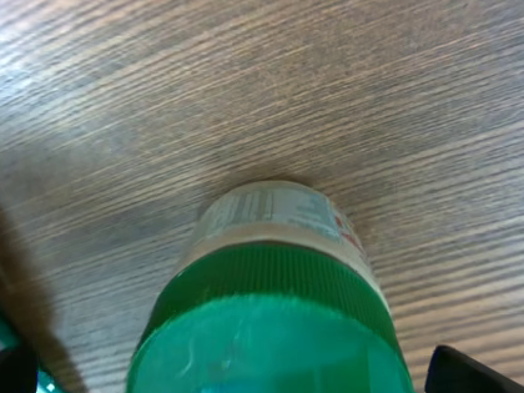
- distance from fingertips to the green ribbed lid located at (x=267, y=364): 1.5 cm
